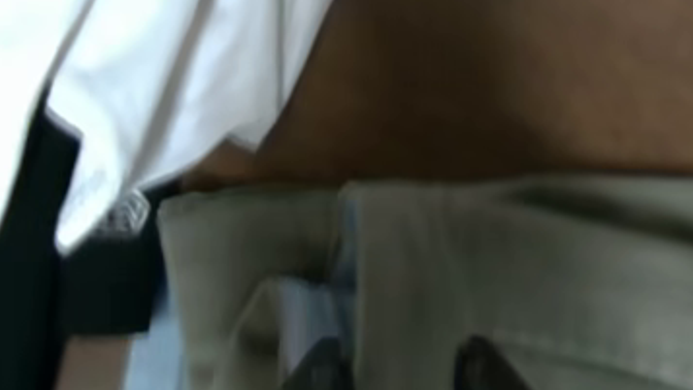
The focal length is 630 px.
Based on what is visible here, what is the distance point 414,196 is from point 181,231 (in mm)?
71

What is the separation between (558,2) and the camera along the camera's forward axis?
233mm

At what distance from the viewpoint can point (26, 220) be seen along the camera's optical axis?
0.180 metres

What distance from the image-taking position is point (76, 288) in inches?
7.30

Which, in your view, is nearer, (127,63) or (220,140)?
(127,63)

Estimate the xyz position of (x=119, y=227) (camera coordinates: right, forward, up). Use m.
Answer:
(-0.063, 0.186, -0.009)

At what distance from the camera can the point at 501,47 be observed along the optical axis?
226 millimetres

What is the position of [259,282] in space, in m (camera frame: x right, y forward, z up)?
(-0.025, 0.188, -0.025)

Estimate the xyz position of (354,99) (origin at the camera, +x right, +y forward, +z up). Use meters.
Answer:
(0.003, 0.216, 0.033)

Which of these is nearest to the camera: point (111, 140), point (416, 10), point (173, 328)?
point (111, 140)

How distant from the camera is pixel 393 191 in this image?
20.0cm

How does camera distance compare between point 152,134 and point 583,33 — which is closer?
point 152,134

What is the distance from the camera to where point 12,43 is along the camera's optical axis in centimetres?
17.5

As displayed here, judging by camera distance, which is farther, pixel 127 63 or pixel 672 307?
pixel 672 307

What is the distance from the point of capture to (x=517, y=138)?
221 mm

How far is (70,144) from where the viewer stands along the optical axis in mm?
183

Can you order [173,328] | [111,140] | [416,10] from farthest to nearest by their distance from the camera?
1. [416,10]
2. [173,328]
3. [111,140]

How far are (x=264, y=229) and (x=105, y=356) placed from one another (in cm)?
5.8

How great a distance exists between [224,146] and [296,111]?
0.026m

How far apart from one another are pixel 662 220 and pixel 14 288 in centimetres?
20.6

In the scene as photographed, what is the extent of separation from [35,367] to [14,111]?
0.233 ft

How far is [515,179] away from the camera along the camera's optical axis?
218 mm

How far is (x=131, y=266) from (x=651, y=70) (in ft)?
0.648
